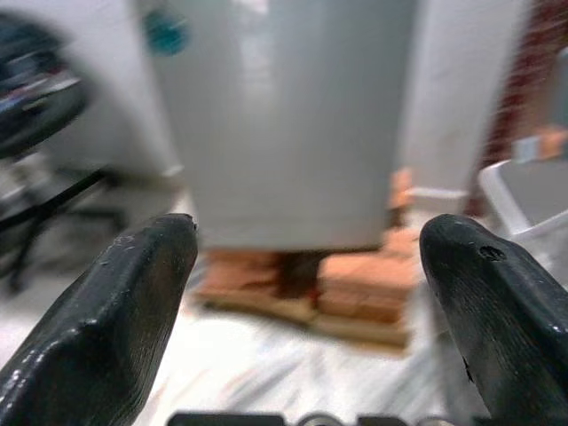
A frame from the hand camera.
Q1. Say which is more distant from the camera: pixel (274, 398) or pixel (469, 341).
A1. pixel (274, 398)

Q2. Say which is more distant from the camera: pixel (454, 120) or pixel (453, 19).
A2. pixel (454, 120)

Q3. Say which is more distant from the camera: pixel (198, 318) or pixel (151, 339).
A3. pixel (198, 318)

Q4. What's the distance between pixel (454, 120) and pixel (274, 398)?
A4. 34 inches

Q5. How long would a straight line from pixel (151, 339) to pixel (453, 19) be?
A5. 41 inches

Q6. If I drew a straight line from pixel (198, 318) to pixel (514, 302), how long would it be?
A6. 39 inches

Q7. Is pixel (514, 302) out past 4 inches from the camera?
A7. nope

